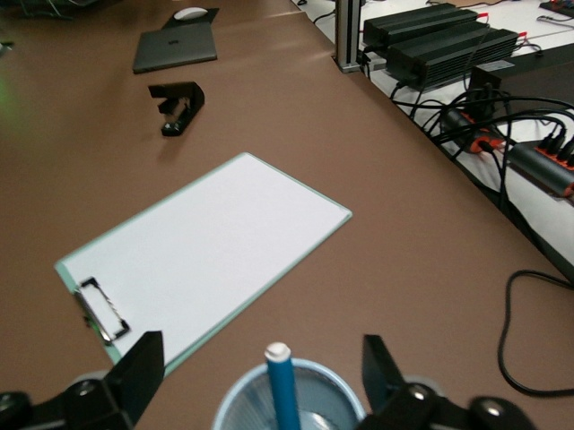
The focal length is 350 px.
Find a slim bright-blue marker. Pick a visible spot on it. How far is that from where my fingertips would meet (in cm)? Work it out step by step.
Where the fingertips would meet: at (266, 342), depth ≈ 16.4 cm
Slim bright-blue marker: at (278, 353), depth ≈ 20.3 cm
Forward = object depth - fingertip depth = 20.3 - 16.4 = 3.9 cm
Right of the fingertips ≈ 0.5 cm
Down from the fingertips ≈ 2.1 cm
Distance = √(forward² + right² + down²) = √(3.9² + 0.5² + 2.1²) = 4.5 cm
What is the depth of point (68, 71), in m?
0.92
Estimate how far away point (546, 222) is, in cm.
42.2
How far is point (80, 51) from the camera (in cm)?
103.4
